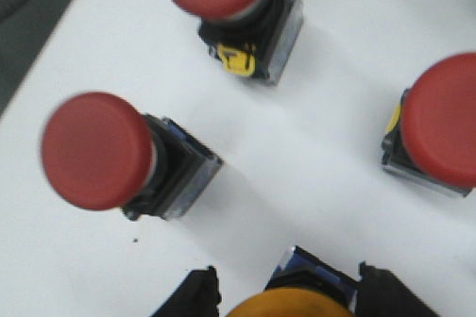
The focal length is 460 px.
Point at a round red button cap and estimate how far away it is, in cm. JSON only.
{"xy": [471, 112], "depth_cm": 13.3}
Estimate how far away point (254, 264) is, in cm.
21.7
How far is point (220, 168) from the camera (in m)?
0.221
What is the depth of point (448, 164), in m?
0.133
